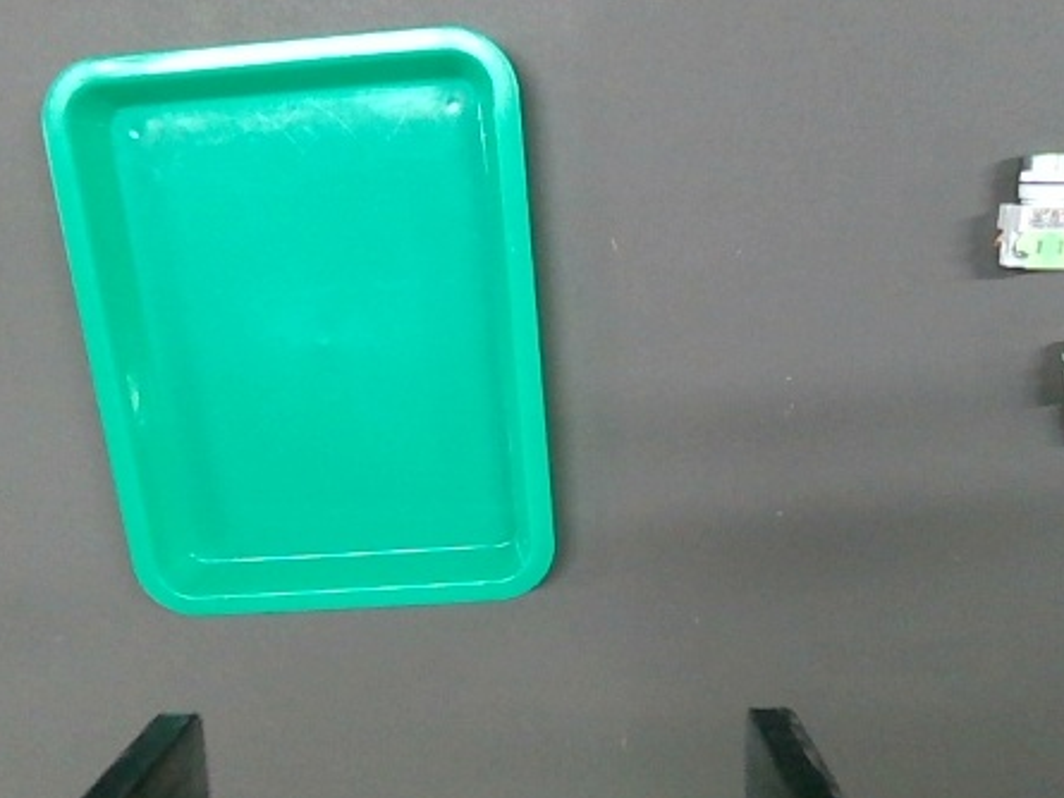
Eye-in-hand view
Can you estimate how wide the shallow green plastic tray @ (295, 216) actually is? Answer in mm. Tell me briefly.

For the shallow green plastic tray @ (295, 216), the width is 268 mm.

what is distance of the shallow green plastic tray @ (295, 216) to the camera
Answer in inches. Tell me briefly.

The camera sees the shallow green plastic tray @ (295, 216) at a depth of 21.5 in.

